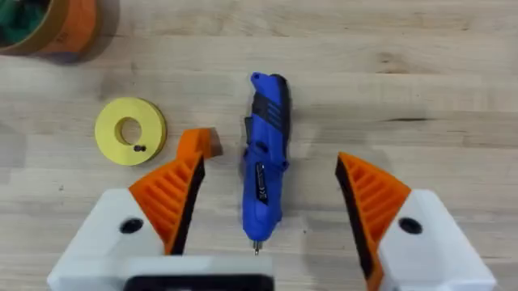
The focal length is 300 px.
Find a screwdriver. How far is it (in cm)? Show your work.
Position in the image: (265, 175)
Endpoints: (259, 249), (271, 74)
Span in the image = √((271 - 259)² + (249 - 74)²) = 175 px
True span ≈ 21.7 cm
Depth = focal length × true span / span in the image = 300 × 21.7 / 175 = 37.2 cm
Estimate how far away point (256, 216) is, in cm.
34.6
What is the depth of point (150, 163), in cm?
39.6
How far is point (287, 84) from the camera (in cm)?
38.3
